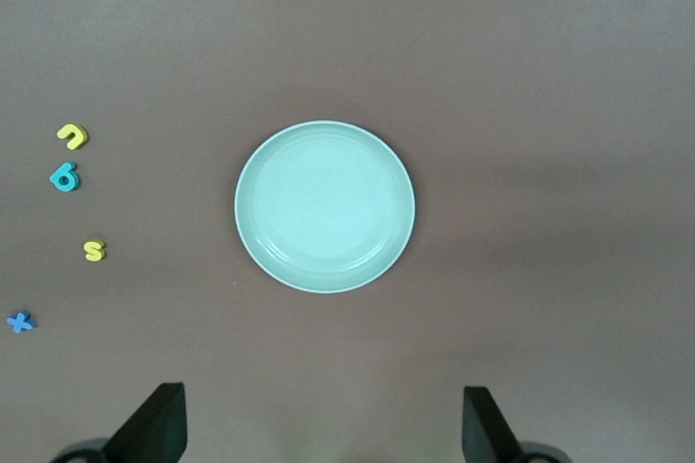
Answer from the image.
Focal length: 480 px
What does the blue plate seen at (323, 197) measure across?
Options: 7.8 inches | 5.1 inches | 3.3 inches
7.8 inches
